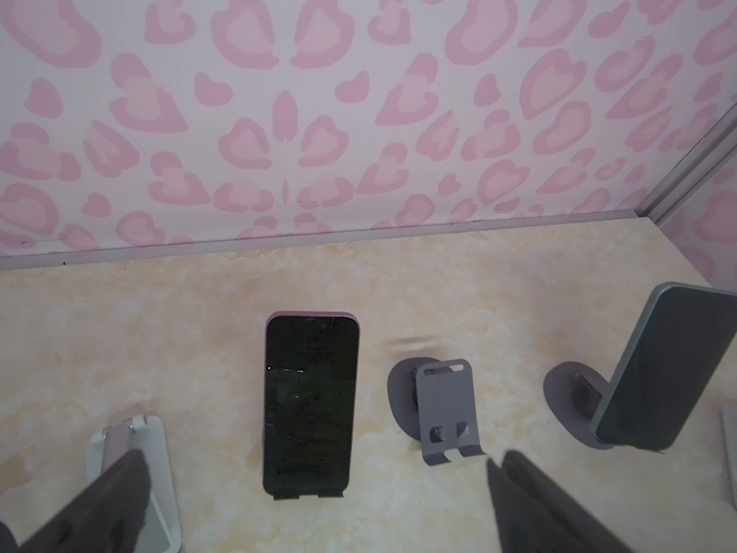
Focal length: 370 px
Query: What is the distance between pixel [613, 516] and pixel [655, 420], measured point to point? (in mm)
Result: 91mm.
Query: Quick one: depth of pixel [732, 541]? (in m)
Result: 0.384m.
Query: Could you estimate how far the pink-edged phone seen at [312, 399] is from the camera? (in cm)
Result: 28.3cm.
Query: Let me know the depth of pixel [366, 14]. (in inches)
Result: 13.1in.
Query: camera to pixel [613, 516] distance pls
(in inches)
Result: 14.7in.
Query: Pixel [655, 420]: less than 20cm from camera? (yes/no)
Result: No.
